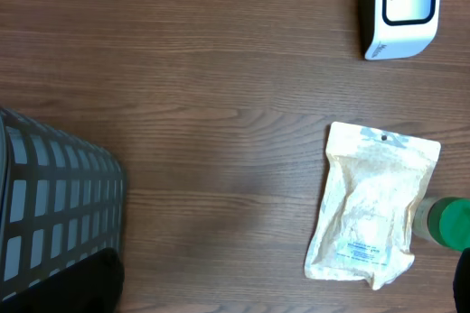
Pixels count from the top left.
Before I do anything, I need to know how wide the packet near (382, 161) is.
About 13.1 cm
